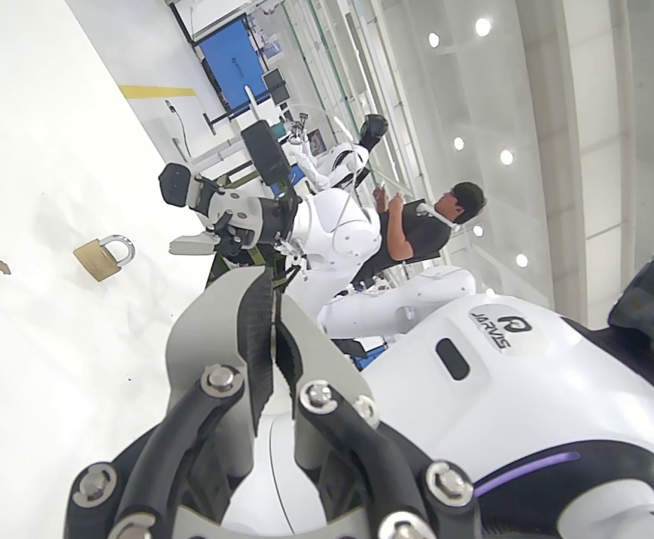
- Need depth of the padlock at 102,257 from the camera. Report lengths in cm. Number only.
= 38.8
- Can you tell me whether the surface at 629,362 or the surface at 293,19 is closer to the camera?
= surface at 629,362
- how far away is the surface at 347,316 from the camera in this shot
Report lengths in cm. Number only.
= 72.1
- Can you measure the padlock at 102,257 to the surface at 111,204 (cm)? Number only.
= 15.3
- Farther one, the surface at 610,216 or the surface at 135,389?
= surface at 610,216
